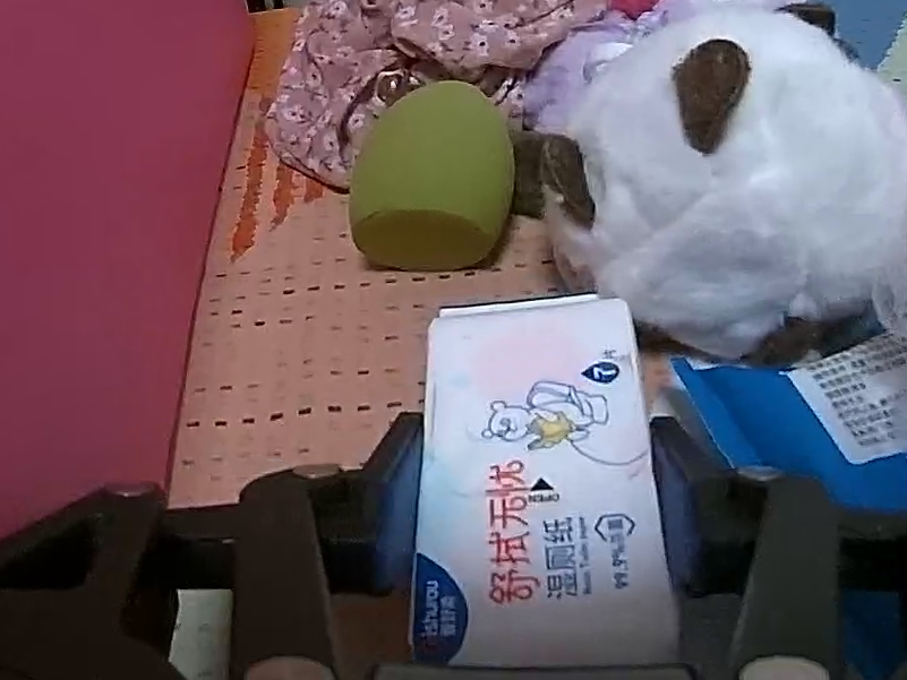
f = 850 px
[request] With a barrier placed midway between the white plush cat and the green foam egg at (426,180), which side of it in the image, right or left, would the arm reach to grab the green foam egg at (426,180)?
[reply] left
[request] With x counting up from the image's left edge, would assigning the white plush cat's x to the green foam egg at (426,180) by mistake give an x that is too small or too large?
[reply] too large
